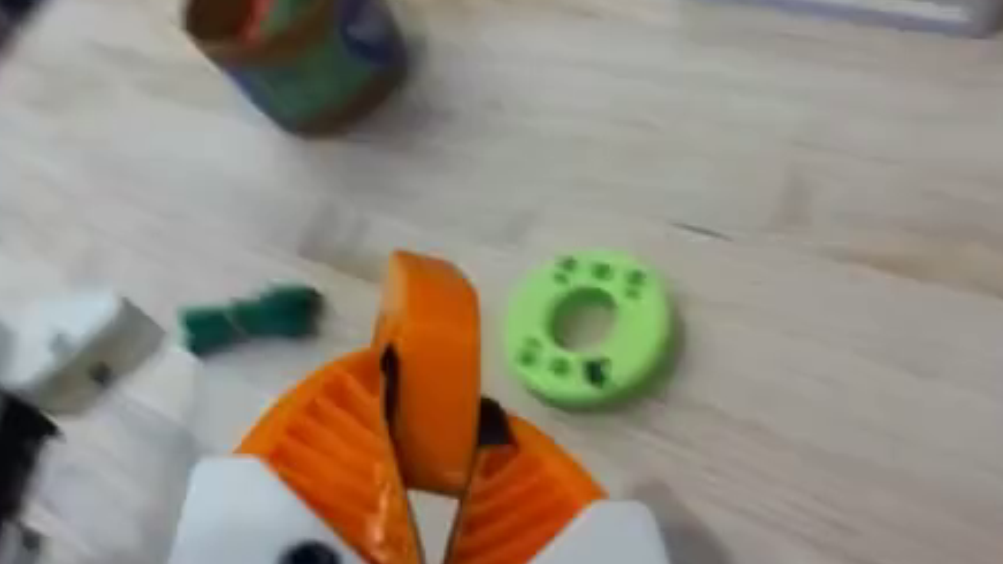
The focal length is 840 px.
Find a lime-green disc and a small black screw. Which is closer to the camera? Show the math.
Lime-green disc: pixel (587, 376), depth ≈ 41.5 cm
Small black screw: pixel (307, 560), depth ≈ 13.7 cm
Comparison: 13.7 < 41.5
Closer to the camera: small black screw
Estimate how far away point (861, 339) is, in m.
0.383
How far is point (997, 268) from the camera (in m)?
0.372
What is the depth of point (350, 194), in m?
0.575
